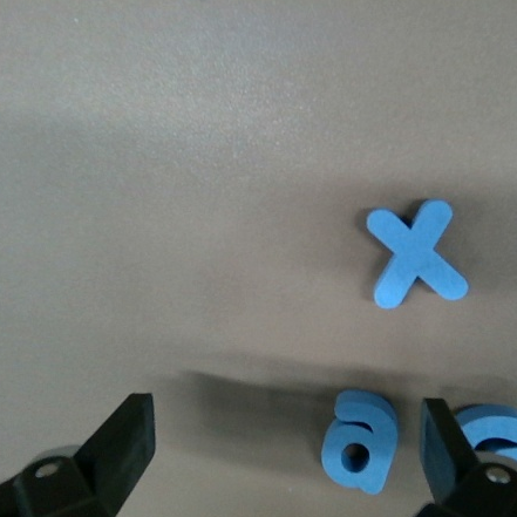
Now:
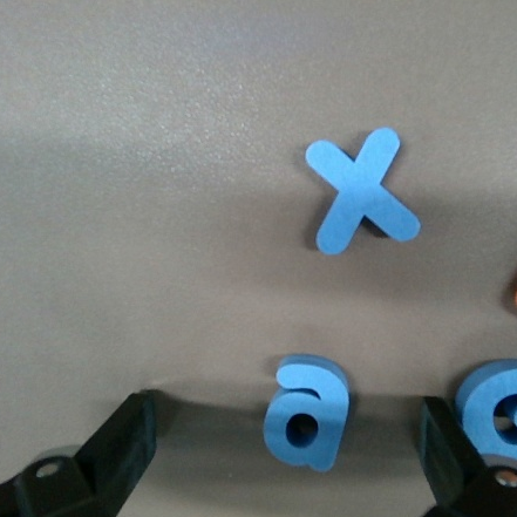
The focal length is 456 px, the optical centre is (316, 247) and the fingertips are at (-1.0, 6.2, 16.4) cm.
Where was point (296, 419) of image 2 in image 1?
[350, 448]
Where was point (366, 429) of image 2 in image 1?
[411, 460]
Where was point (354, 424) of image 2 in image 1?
[401, 456]
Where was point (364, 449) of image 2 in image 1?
[408, 476]
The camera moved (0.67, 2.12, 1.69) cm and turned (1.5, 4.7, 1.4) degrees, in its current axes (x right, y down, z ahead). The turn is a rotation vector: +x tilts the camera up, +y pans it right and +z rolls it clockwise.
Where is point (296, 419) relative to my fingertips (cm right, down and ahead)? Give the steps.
Match in image 1: (350, 448)
Lens distortion: small
With the camera's turn undone = (350, 448) rotated by (-1.5, -4.7, -1.4) degrees = (318, 461)
Shift in y = 461 - 419 = 42 px
Pixels from centre = 461 - 247 = 214 px
Depth = (focal length * move down - pixels from centre * move ahead) / shift = (456 * 2.12 - 214 * 1.69) / 42 = (966.72 - 361.66) / 42 = 605.06 / 42 = 14.4 cm
Right of the camera = (x - centre x) * depth / focal length = (296 - 316) * 14.4 / 456 = -0.6 cm
Down from the camera = (y - centre y) * depth / focal length = (419 - 247) * 14.4 / 456 = 5.4 cm
From the fingertips = (right, down, depth) - fingertips = (-0.6, 5.4, 14.4) - (-1.0, 6.2, 16.4) = (0.4, -0.8, -2.0) cm
Would closing now pinch that exact spot? yes
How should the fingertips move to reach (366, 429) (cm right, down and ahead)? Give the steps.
Match in image 1: (411, 460)
Lens distortion: small
With the camera's turn undone = (411, 460) rotated by (-1.5, -4.7, -1.4) degrees = (379, 470)
Shift in y = 470 - 429 = 41 px
Pixels from centre = 470 - 247 = 223 px
Depth = (focal length * move down - pixels from centre * move ahead) / shift = (456 * 2.12 - 223 * 1.69) / 41 = (966.72 - 376.87) / 41 = 589.85 / 41 = 14.4 cm
Right of the camera = (x - centre x) * depth / focal length = (366 - 316) * 14.4 / 456 = 1.6 cm
Down from the camera = (y - centre y) * depth / focal length = (429 - 247) * 14.4 / 456 = 5.7 cm
From the fingertips = (right, down, depth) - fingertips = (1.6, 5.7, 14.4) - (-1.0, 6.2, 16.4) = (2.6, -0.5, -2.0) cm
Would closing now pinch that exact spot? maybe
